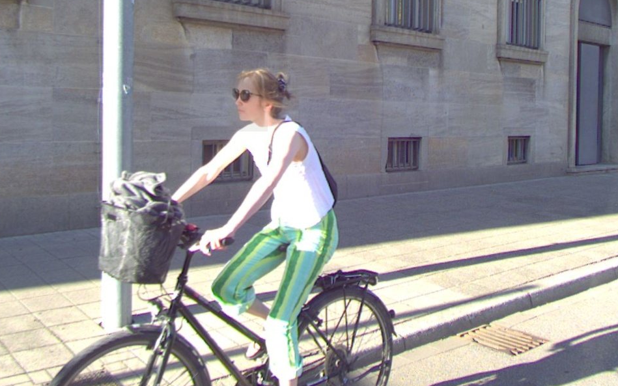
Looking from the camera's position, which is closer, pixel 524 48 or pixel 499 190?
pixel 499 190

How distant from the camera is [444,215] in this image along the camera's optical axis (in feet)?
27.8

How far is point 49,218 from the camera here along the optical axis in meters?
6.78

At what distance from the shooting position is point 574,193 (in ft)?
35.8

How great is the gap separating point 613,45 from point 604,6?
1.06 metres

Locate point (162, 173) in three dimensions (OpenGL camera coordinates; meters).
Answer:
(-0.58, 0.08, -2.57)

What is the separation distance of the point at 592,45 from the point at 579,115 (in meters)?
1.89

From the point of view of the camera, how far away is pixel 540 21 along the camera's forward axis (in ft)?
41.3

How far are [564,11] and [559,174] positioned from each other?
129 inches

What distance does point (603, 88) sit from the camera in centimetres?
1548

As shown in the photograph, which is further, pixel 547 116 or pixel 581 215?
pixel 547 116

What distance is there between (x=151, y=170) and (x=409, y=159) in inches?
333

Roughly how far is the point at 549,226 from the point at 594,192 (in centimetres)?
354

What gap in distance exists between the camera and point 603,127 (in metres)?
15.6

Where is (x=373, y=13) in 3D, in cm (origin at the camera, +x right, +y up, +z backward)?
(98, 261, -957)

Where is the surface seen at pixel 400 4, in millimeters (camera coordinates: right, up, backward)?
(1485, 2921, -10205)

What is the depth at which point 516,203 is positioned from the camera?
9.70 metres

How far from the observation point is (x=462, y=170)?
11.3 m

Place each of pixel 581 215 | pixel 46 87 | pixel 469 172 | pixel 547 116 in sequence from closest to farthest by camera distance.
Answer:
1. pixel 46 87
2. pixel 581 215
3. pixel 469 172
4. pixel 547 116

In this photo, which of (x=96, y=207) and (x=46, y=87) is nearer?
(x=46, y=87)

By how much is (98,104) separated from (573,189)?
8.13 meters

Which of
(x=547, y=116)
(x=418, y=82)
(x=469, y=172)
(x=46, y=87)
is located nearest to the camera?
(x=46, y=87)

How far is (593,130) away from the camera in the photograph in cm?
1468
